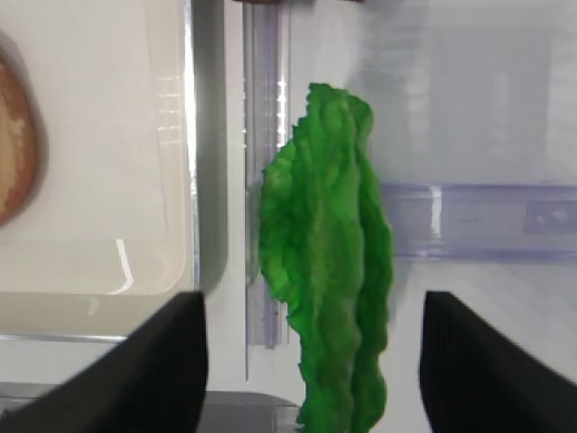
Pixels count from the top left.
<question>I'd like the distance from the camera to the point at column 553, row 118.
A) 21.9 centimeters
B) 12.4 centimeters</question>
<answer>A)</answer>
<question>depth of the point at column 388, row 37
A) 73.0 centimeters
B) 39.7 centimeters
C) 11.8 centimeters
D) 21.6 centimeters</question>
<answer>D)</answer>
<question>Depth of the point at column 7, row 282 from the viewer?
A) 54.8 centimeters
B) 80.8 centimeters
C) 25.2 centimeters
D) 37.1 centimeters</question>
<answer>C)</answer>
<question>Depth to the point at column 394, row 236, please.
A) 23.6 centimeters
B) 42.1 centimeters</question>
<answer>A)</answer>
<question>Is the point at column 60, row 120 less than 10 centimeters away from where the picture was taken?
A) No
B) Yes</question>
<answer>A)</answer>
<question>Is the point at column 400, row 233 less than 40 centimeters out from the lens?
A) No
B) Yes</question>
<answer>B)</answer>
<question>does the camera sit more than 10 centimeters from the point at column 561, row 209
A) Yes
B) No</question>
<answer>A)</answer>
